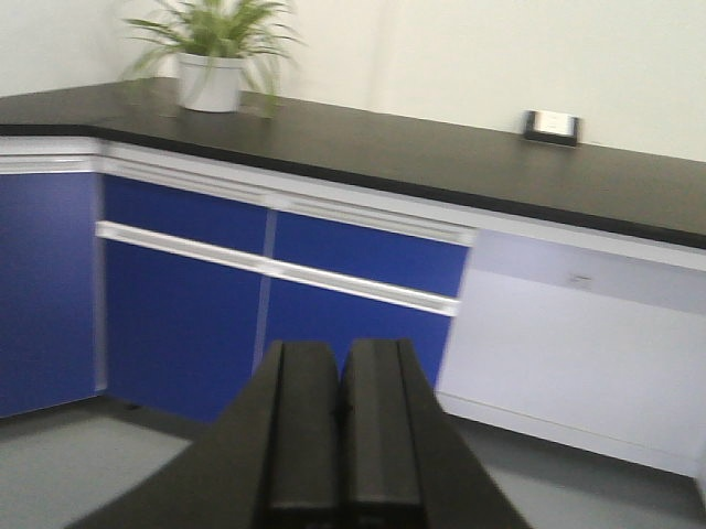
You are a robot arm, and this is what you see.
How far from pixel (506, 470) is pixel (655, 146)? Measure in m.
0.968 m.
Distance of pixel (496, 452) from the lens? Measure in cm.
149.1 cm.
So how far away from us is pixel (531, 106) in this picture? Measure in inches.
61.4 in.
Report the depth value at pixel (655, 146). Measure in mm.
1517 mm.
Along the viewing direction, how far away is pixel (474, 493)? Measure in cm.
7.1 cm.
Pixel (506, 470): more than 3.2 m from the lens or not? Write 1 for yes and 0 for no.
0
